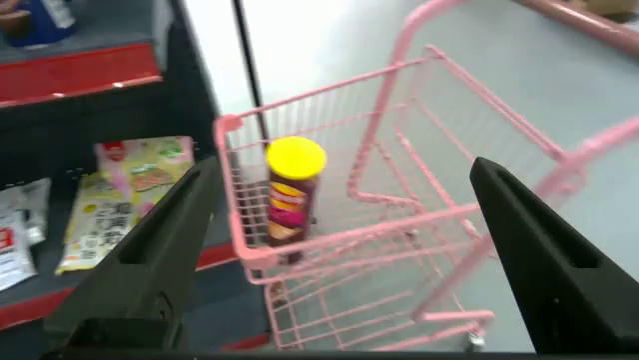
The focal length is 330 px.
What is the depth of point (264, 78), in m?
1.948
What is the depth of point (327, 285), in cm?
109.4
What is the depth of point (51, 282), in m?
0.620
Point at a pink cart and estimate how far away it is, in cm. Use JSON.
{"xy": [366, 296], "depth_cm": 107.5}
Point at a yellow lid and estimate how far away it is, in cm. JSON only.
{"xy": [296, 156], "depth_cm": 38.3}
